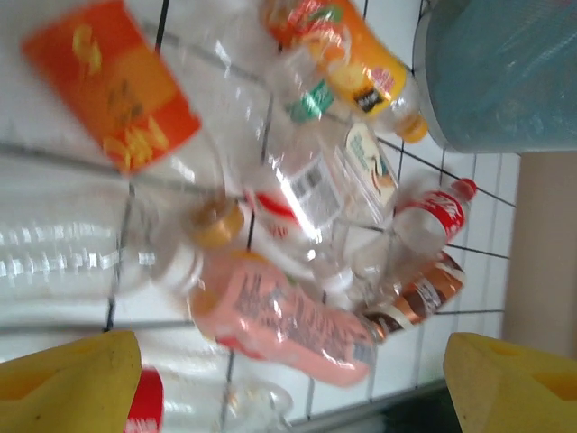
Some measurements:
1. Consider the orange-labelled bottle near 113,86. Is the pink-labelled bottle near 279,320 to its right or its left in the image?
right
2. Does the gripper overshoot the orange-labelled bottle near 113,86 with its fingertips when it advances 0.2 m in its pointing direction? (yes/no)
yes
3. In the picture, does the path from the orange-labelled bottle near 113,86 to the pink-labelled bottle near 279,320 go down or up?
down
